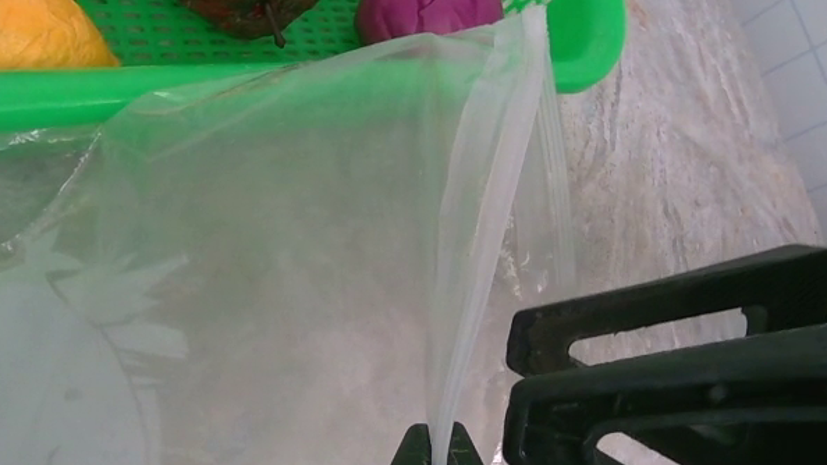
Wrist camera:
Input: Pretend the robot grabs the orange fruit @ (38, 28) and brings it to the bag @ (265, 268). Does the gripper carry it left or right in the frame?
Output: right
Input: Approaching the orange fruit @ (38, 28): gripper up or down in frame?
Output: up
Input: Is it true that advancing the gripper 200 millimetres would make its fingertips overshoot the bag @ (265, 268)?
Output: yes
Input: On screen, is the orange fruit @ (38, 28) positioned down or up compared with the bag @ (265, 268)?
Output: up
